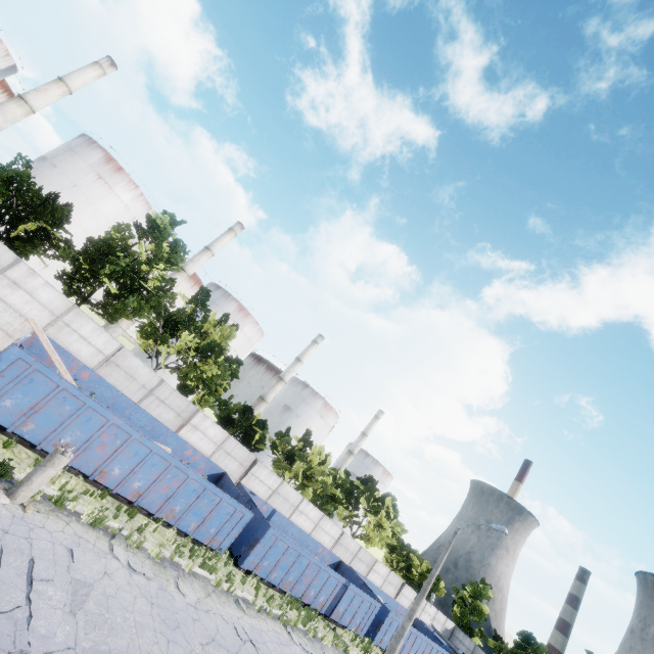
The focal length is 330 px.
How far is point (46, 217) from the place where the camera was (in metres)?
18.9

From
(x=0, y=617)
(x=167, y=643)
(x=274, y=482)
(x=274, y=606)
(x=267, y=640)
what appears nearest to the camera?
(x=0, y=617)

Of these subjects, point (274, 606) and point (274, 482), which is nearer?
point (274, 606)

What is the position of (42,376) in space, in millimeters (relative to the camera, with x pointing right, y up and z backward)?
(-9267, -1614, -10648)

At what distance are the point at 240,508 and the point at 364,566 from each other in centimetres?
2176

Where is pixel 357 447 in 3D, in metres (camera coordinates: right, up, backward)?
(6.42, -25.59, -69.69)

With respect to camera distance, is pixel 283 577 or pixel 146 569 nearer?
pixel 146 569

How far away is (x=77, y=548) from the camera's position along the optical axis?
855 cm

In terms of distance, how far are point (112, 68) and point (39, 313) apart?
42145 millimetres

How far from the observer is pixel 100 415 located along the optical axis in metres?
11.7

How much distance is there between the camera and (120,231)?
65.7 ft

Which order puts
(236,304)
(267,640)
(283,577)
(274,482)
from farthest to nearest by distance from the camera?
(236,304), (274,482), (283,577), (267,640)

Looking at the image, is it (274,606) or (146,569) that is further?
(274,606)

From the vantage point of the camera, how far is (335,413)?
6481cm

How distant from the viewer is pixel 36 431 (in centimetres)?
1070

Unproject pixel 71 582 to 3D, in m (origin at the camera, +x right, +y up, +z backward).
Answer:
(-5.97, -5.97, -7.62)

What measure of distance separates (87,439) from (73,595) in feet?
17.6

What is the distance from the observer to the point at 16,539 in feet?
24.6

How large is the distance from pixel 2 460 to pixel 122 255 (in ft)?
45.1

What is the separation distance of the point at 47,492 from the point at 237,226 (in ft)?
149

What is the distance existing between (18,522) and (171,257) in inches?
658

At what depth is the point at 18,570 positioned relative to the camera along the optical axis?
22.4 feet

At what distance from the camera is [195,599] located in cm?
1083
